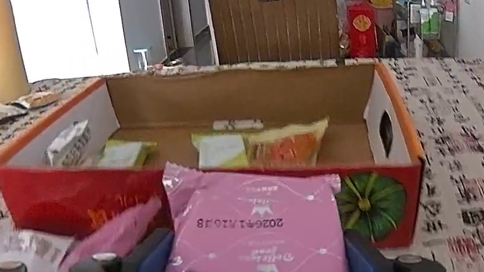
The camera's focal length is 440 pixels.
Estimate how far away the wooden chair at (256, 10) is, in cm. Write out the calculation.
Actual span ≈ 37.3 cm
Edges: (209, 13), (336, 6)
Span in pixels = √((336 − 209)² + (13 − 6)²) = 127 px
Depth = focal length × actual span ÷ span in pixels = 440 × 37.3 ÷ 127 = 129.2 cm
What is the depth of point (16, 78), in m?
0.698
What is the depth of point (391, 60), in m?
0.709
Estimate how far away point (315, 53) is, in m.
1.276
